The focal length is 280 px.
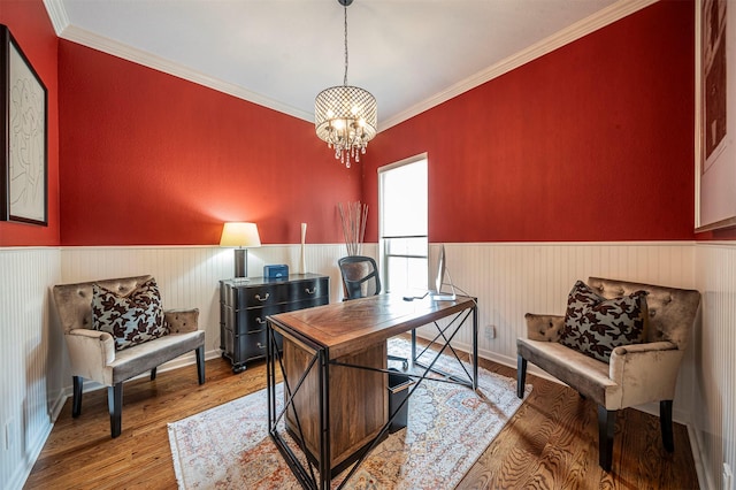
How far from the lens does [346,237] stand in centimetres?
416

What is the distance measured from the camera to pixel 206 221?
2971 millimetres

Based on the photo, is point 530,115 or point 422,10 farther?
point 530,115

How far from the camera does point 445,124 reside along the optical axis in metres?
3.26

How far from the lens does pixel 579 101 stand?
7.56 feet

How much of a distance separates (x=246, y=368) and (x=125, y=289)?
1246 millimetres

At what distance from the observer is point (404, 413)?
1842mm

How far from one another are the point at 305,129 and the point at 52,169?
97.0 inches

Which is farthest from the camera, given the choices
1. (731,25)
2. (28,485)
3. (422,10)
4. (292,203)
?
(292,203)

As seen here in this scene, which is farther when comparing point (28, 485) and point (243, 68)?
point (243, 68)

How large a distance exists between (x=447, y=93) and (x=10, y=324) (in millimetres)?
3888

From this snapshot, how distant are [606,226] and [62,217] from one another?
4349 millimetres

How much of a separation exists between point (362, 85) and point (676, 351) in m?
3.33

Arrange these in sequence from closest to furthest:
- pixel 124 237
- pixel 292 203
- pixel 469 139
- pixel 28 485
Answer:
pixel 28 485, pixel 124 237, pixel 469 139, pixel 292 203

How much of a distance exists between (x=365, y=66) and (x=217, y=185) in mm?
1982

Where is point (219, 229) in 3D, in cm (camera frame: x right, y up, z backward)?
(-163, 17, -305)

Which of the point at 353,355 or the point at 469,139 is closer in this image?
the point at 353,355

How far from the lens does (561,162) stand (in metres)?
2.40

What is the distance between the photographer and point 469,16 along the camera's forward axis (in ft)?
7.06

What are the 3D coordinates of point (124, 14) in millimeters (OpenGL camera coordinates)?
(-1848, 1752, -2117)

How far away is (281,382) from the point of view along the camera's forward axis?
8.11ft

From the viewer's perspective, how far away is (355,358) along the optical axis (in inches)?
61.8

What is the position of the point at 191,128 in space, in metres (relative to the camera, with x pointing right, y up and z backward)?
(-1.82, 1.20, -2.88)
